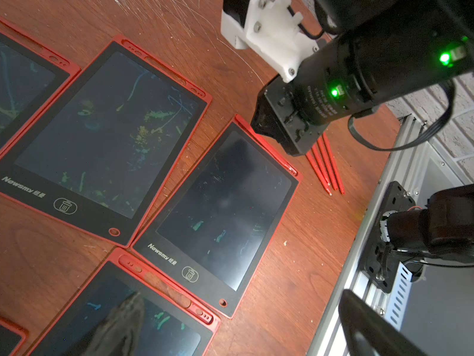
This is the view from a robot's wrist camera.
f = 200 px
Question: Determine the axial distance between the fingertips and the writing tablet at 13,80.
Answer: Estimated 174 millimetres.

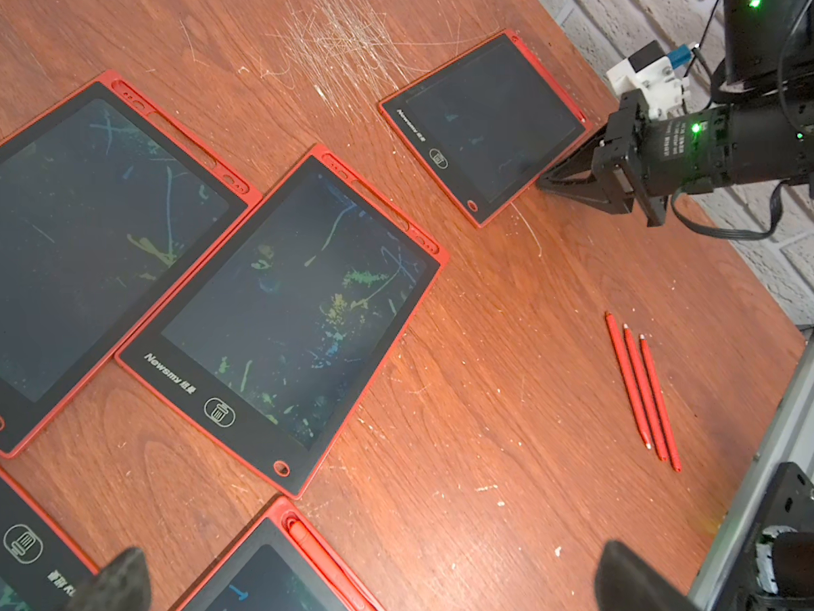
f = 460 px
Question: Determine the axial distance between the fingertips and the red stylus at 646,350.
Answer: Estimated 299 millimetres.

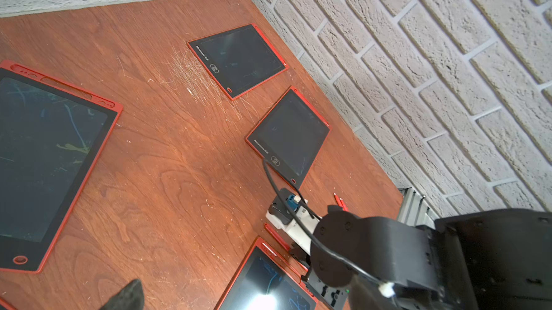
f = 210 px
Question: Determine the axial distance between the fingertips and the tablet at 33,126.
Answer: Estimated 193 millimetres.

